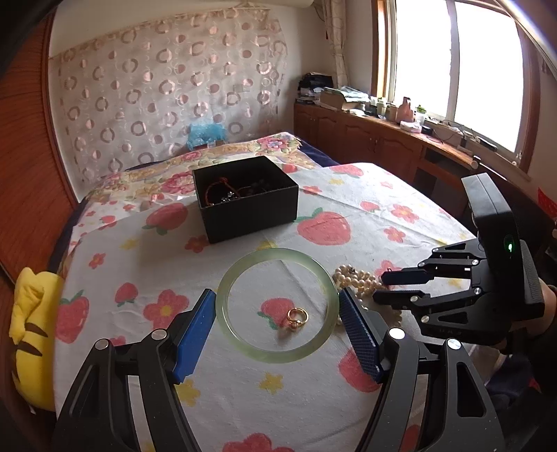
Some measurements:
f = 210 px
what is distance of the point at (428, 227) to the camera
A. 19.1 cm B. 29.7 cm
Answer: B
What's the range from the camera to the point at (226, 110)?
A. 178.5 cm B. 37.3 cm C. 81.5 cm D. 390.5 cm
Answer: A
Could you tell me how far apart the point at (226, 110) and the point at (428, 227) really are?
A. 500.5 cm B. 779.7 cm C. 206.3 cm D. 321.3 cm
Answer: C
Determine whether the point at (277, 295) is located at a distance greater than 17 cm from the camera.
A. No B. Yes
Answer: B
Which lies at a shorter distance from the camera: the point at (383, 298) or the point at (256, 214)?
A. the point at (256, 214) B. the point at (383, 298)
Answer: B
